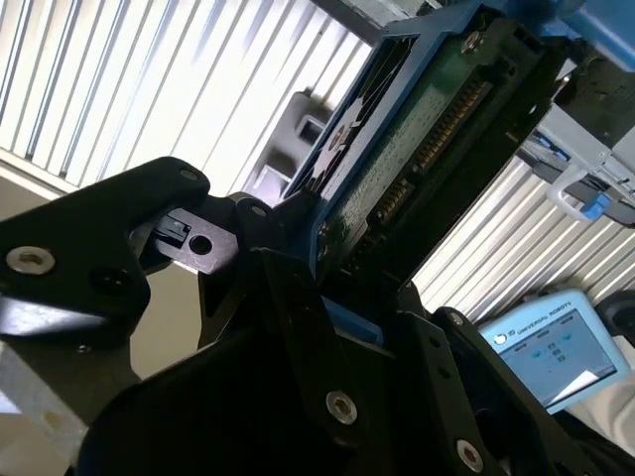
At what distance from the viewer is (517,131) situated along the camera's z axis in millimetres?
102

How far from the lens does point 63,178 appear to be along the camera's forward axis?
0.482 m

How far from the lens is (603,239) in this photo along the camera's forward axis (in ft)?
1.659

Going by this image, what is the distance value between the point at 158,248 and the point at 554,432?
10.8 cm

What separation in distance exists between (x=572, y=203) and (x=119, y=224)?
37.8 centimetres

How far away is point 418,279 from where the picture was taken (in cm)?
53.7

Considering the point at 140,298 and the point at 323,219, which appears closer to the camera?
the point at 140,298

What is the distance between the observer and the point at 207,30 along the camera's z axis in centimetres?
40.7

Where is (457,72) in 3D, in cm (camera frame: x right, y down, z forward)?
(3.9, -4.4, 10.6)

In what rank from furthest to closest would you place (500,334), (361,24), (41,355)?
(500,334) > (361,24) > (41,355)

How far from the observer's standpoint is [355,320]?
111 millimetres

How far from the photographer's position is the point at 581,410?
873 mm

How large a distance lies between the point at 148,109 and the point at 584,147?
1.406ft

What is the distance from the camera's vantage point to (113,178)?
0.094 m

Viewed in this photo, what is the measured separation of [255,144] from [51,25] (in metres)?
0.240

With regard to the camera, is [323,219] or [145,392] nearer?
[145,392]

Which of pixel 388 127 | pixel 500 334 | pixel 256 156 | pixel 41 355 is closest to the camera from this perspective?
pixel 41 355

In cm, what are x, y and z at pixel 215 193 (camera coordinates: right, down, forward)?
(-12.5, -5.3, 49.2)

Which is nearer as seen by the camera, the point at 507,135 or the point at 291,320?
the point at 291,320

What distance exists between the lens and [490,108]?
0.101m

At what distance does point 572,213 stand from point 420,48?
0.298 m

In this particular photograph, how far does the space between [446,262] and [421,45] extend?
429 millimetres

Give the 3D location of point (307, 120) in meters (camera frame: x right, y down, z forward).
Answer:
(-0.010, -0.127, 0.432)
